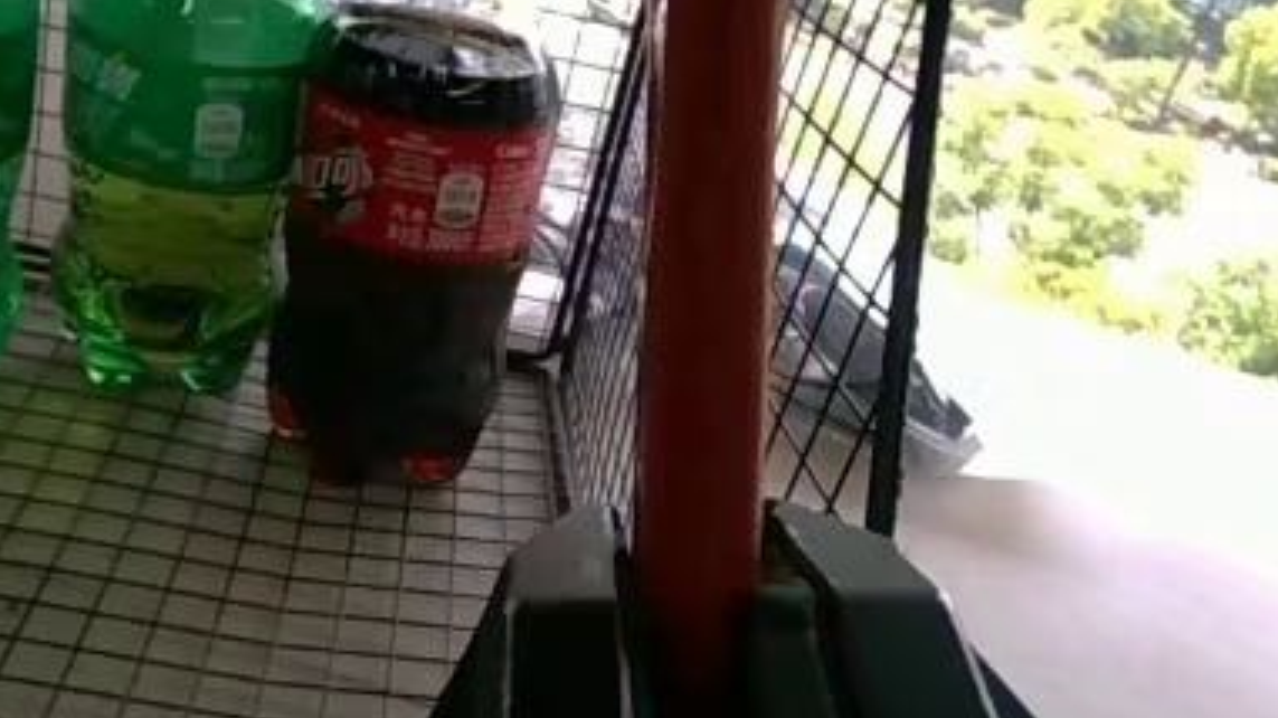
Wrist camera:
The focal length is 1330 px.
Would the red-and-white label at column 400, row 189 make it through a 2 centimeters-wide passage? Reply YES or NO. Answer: NO
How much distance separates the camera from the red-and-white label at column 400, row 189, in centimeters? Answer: 30.9 centimeters or so.
